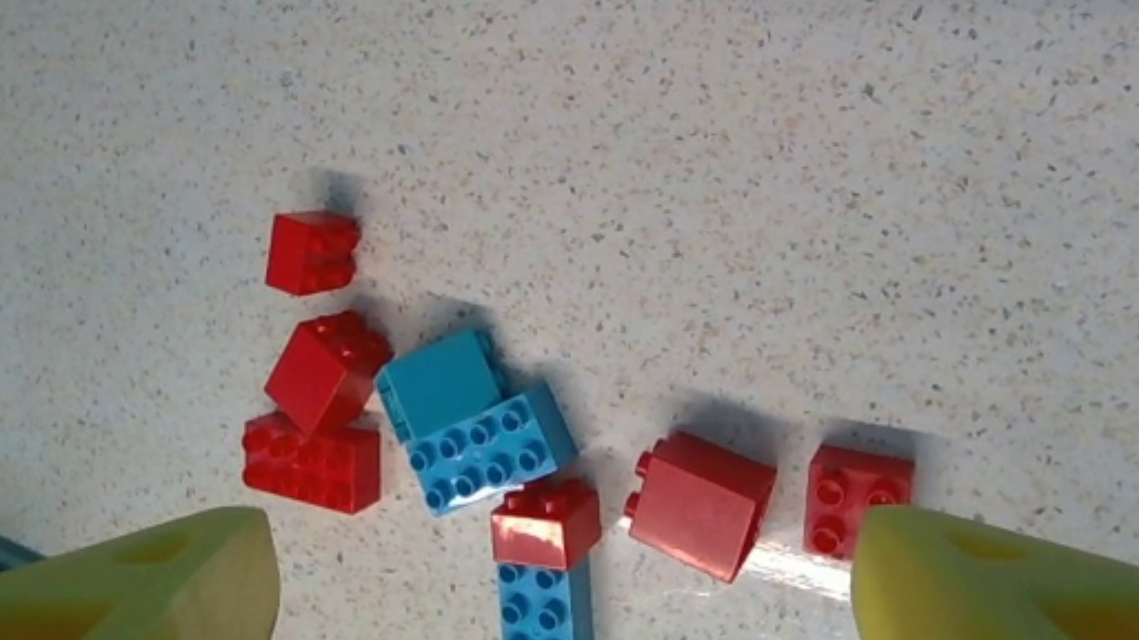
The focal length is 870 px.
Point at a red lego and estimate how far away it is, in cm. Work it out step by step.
Location: (696, 510)
Edge pixels: (644, 482), (758, 527)
Span in the image = √((758 − 644)² + (527 − 482)²) = 123 px
True span ≈ 4.0 cm
Depth = focal length × true span / span in the image = 870 × 4.0 / 123 = 28.3 cm
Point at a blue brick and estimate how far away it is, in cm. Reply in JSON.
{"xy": [549, 621], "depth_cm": 33.1}
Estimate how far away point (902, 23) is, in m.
0.282
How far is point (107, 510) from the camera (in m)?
0.477
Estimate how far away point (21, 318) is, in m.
0.502
